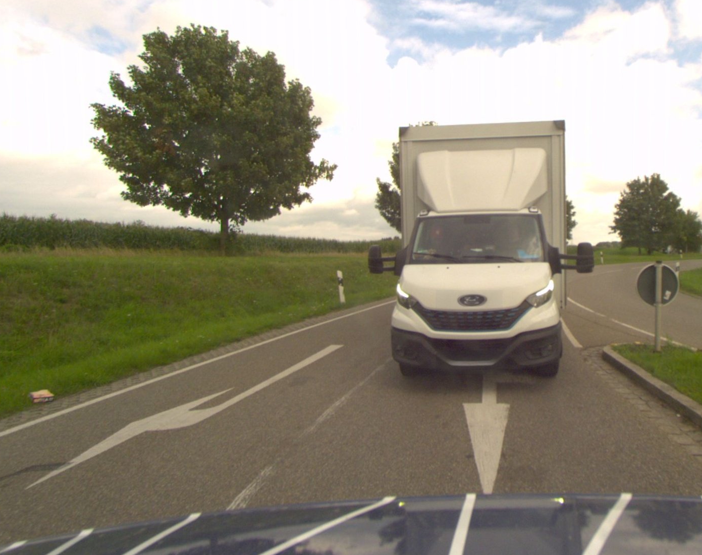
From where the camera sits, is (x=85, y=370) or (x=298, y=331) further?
(x=298, y=331)

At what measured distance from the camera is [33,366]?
8.38 metres

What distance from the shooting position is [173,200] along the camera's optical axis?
22931 mm

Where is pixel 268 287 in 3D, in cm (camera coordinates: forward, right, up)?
(1544, -225, -27)

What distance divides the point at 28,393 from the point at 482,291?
5.70 m

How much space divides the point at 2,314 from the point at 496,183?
8480mm

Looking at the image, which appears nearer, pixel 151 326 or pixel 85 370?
pixel 85 370

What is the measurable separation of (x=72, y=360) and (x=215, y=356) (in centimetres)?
208

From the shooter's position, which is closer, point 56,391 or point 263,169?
point 56,391

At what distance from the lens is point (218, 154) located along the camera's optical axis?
2206 centimetres

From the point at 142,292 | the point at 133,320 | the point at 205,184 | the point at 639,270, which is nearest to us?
the point at 133,320

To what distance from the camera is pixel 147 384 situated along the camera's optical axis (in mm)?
7258

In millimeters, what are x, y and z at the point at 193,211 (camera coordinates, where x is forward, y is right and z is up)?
(23158, -6529, 3017)

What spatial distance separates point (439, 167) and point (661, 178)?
2439 inches

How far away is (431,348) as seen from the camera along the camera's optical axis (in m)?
4.77

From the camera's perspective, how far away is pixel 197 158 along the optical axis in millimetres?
23110

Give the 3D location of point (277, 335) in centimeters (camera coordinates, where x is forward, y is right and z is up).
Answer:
(1060, -136, -121)

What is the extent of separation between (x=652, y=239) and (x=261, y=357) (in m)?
57.5

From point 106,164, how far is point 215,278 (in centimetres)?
1051

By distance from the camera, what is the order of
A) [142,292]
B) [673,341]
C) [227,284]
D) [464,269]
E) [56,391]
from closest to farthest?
[464,269]
[56,391]
[673,341]
[142,292]
[227,284]

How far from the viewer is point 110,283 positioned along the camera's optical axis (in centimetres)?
1182

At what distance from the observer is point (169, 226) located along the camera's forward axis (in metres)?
36.1

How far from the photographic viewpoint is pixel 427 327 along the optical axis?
191 inches
